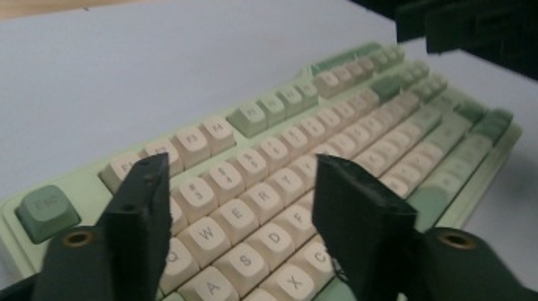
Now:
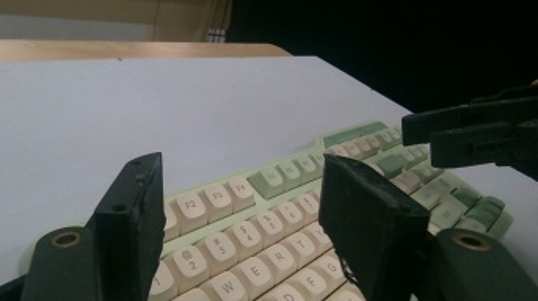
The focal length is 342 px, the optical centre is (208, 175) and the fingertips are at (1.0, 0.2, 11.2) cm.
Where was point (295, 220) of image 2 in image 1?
[280, 155]
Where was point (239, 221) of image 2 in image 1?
[217, 163]
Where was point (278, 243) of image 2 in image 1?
[262, 182]
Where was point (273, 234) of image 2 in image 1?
[256, 173]
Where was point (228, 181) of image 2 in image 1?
[203, 122]
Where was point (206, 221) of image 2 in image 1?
[181, 168]
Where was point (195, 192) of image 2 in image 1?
[166, 138]
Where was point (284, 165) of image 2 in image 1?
[266, 99]
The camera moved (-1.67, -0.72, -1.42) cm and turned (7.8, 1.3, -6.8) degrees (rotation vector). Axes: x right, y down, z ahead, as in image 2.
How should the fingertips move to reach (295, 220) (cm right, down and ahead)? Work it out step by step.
Same point in image 1: (280, 155)
Lens distortion: small
Corrected for the turn = (280, 155) rotated by (-7.8, -1.3, 6.8) degrees = (271, 210)
Disparity in x = 271 - 295 = -24 px
Pixels from centre = 271 - 208 = 63 px
Depth = (focal length × move right - pixels from centre × move ahead) / disparity = (342 × (-1.67) - 63 × (-1.42)) / (-24) = (-571.14 - (-89.46)) / (-24) = -481.68 / (-24) = 20.1 cm
Right of the camera = (x - centre x) × depth / focal length = (295 - 208) × 20.1 / 342 = 5.1 cm
Down from the camera = (y - centre y) × depth / focal length = (220 - 175) × 20.1 / 342 = 2.6 cm
Offset = (right, down, depth) - fingertips = (5.1, 2.6, 20.1) - (1.0, 0.2, 11.2) = (4.1, 2.4, 8.9) cm
Between the fingers? no
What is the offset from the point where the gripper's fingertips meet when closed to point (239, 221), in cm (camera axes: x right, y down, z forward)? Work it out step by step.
Same point in image 1: (217, 163)
Lens distortion: small
Corrected for the turn = (217, 163) rotated by (-7.8, -1.3, 6.8) degrees = (208, 210)
Disparity in x = 208 - 239 = -31 px
Pixels from centre = 208 - 208 = 0 px
Depth = (focal length × move right - pixels from centre × move ahead) / disparity = (342 × (-1.67) - 0 × (-1.42)) / (-31) = (-571.14 - 0) / (-31) = -571.14 / (-31) = 18.4 cm
Right of the camera = (x - centre x) × depth / focal length = (239 - 208) × 18.4 / 342 = 1.7 cm
Down from the camera = (y - centre y) × depth / focal length = (221 - 175) × 18.4 / 342 = 2.5 cm
Offset = (right, down, depth) - fingertips = (1.7, 2.5, 18.4) - (1.0, 0.2, 11.2) = (0.7, 2.3, 7.2) cm
Between the fingers? no
